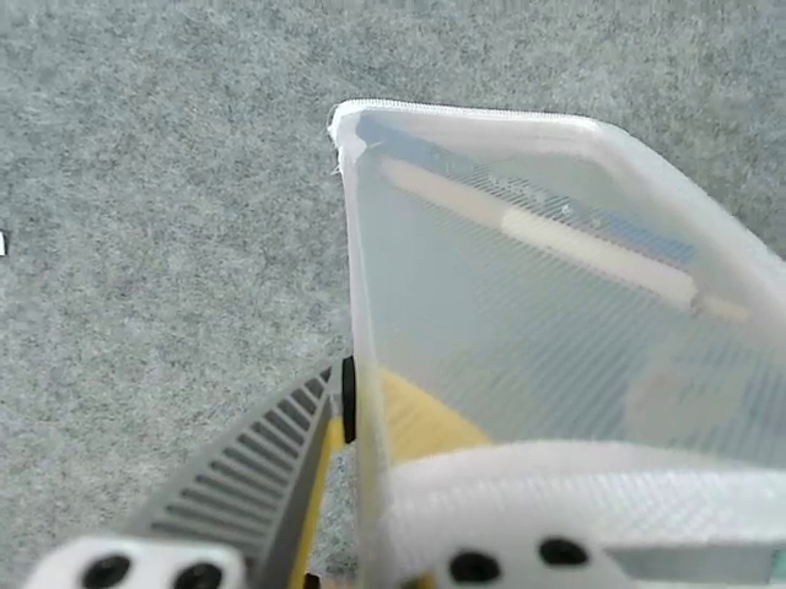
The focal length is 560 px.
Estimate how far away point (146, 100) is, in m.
0.238
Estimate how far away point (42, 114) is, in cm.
23.6
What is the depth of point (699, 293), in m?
0.262
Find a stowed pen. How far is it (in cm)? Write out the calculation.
Pixel: (593, 238)
Edges: (361, 139), (696, 281)
Size in the image = sqrt((696 - 361)^2 + (281 - 139)^2) = 364 px
Physical size: about 16.8 cm
Distance from the camera = focal length * physical size / size in the image = 560 * 16.8 / 364 = 25.8 cm
